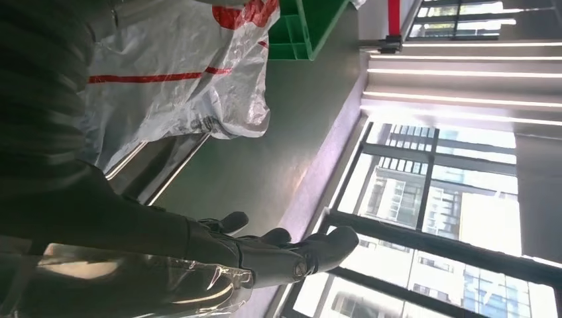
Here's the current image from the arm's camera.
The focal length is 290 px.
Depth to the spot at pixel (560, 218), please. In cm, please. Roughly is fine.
221
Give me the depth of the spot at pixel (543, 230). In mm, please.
2200
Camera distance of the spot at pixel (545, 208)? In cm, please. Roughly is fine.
229
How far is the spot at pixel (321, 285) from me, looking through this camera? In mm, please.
2452
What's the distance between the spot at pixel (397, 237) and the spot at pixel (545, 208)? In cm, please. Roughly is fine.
118
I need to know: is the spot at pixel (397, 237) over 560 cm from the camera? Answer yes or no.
no
